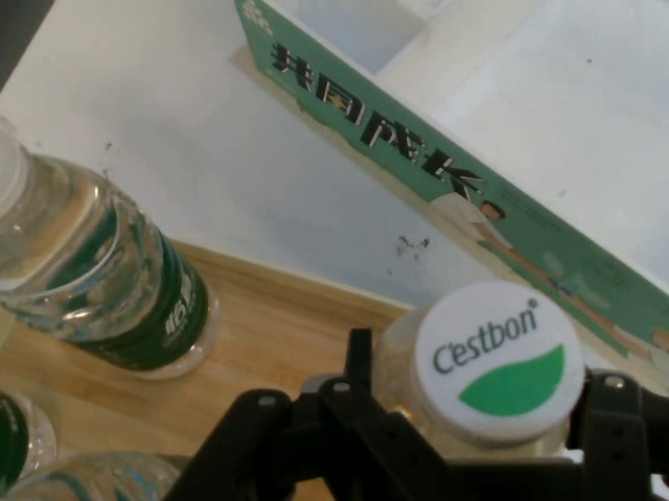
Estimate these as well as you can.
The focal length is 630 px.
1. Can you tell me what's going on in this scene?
A black gripper is at a clear bottle with a white cap, seen from above. More clear bottles with green labels stand on a light wooden surface to the left. Behind them are white surfaces with some dark marks and a green strip printed with Chinese characters and an illustrated figure.
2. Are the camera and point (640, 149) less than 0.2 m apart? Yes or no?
No
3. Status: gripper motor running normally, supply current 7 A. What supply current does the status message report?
7 A
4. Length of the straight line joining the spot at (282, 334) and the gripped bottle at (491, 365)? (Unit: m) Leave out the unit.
0.211
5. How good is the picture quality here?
The image is a bit soft and grainy, but it is lit well enough to read the larger lettering.
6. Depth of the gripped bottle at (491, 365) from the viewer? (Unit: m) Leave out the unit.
0.134
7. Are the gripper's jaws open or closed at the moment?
Closed around a bottle
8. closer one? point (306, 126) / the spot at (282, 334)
spot at (282, 334)
